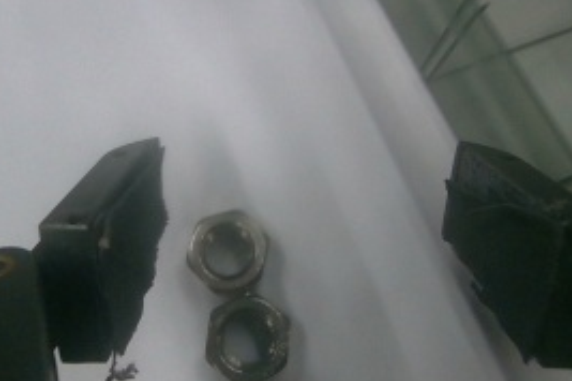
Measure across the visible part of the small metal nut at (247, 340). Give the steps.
Actual size ≈ 2.0 cm
Opposite edges: (208, 340), (288, 340)
Apparent size = 288 - 208 = 80 px
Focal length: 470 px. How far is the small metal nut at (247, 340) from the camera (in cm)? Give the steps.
Depth = focal length × actual size / apparent size = 470 × 2.0 / 80 = 11.8 cm
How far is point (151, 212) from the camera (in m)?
0.09
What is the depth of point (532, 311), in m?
0.07
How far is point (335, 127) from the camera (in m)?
0.15
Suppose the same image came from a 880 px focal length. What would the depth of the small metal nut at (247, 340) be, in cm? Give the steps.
Depth = focal length × actual size / apparent size = 880 × 2.0 / 80 = 22.0 cm
